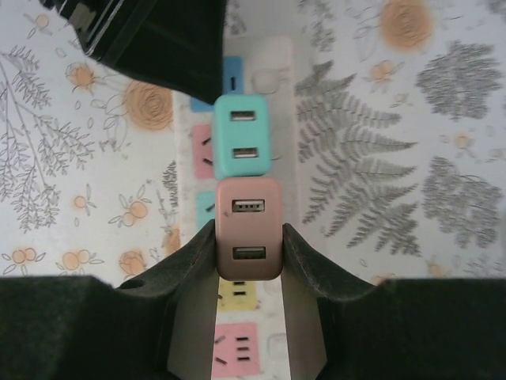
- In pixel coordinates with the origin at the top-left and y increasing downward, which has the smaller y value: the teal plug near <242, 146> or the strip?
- The strip.
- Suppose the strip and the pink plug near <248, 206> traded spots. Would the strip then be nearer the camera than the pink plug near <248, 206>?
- Yes.
